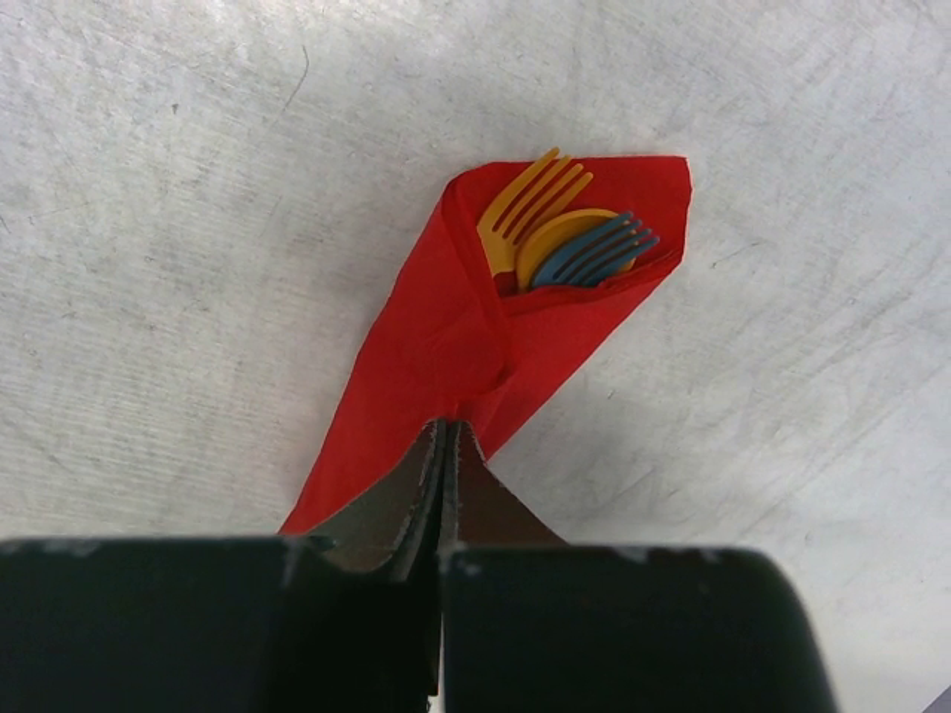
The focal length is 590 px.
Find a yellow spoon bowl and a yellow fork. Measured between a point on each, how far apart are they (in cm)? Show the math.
Yellow spoon bowl: pixel (572, 223), depth ≈ 21.1 cm
Yellow fork: pixel (529, 208), depth ≈ 20.7 cm
Offset across the image ≈ 1.7 cm
Depth offset = 21.1 − 20.7 = 0.4 cm
Straight-line distance = √(offset across the image² + depth offset²) = √(1.7² + 0.4²) = 1.7 cm
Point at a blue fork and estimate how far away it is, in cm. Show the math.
Position in the image: (592, 256)
Edge pixels: (546, 286), (641, 225)
Size in pixels = √((641 − 546)² + (286 − 225)²) = 113 px
Real size ≈ 4.2 cm
Distance = focal length × real size ÷ size in pixels = 590 × 4.2 ÷ 113 = 21.9 cm
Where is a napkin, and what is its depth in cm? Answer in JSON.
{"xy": [453, 349], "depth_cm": 21.8}
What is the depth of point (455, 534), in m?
0.078
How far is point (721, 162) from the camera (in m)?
0.218
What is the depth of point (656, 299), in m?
0.239
